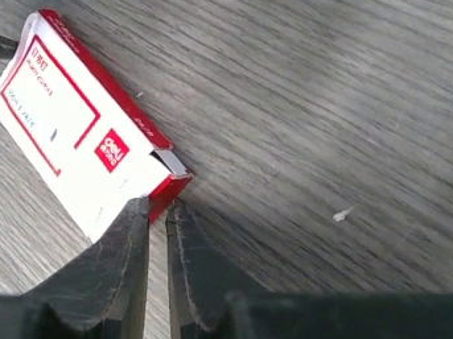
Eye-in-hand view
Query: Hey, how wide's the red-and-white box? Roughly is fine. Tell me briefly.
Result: To fit around the red-and-white box, the fingers should spread 0.04 m.
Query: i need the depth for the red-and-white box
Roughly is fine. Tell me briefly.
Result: Looking through the camera, the red-and-white box is about 0.16 m away.
